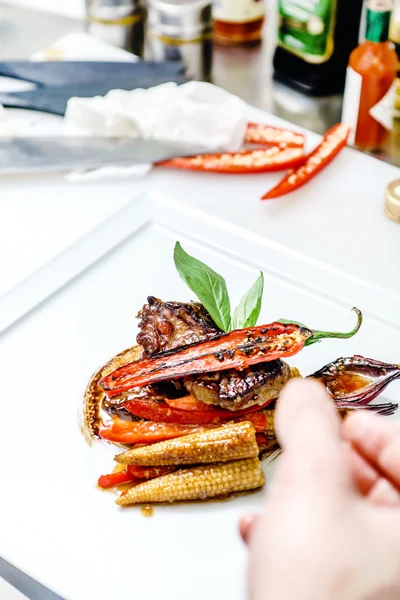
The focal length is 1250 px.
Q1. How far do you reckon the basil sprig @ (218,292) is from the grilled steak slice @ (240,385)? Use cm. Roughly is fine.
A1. 6 centimetres.

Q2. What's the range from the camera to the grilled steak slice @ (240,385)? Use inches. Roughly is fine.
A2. 25 inches.

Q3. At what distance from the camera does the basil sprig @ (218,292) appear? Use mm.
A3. 684 millimetres.

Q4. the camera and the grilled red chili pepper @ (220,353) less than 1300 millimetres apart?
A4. Yes.

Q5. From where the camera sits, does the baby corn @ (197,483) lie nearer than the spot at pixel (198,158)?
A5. Yes.

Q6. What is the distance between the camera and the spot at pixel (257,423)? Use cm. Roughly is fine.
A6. 66 centimetres.

